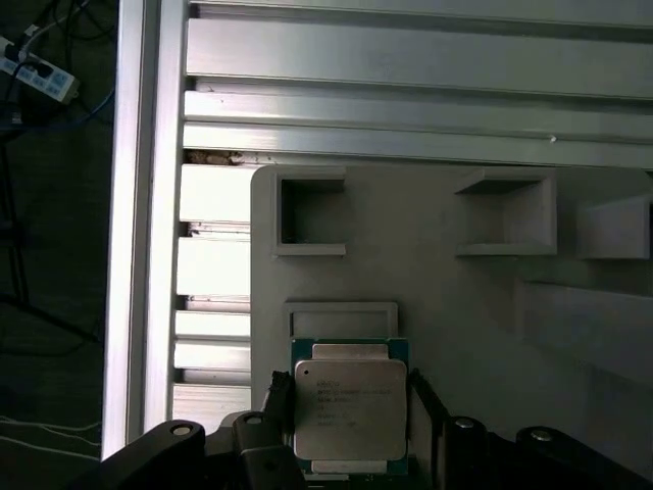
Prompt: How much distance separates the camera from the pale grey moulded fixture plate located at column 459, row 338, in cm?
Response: The camera depth at the pale grey moulded fixture plate located at column 459, row 338 is 21.4 cm.

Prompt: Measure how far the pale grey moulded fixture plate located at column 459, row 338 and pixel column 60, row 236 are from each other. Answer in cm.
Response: The distance from the pale grey moulded fixture plate located at column 459, row 338 to pixel column 60, row 236 is 113.3 cm.

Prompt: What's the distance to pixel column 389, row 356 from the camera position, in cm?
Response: Pixel column 389, row 356 is at a depth of 15.7 cm.

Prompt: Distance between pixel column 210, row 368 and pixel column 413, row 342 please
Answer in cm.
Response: Taking depth into account, pixel column 210, row 368 and pixel column 413, row 342 are 11.1 cm apart.

